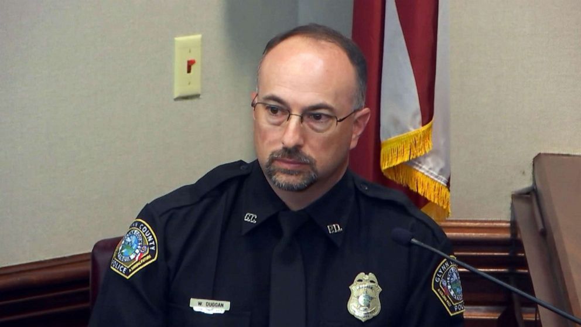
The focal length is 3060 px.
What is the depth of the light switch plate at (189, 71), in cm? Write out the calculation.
Endpoints: (187, 35), (187, 97)
Real size: about 10.0 cm
Apparent size = 97 - 35 = 62 px
Depth = focal length * real size / apparent size = 3060 * 10.0 / 62 = 493.5 cm
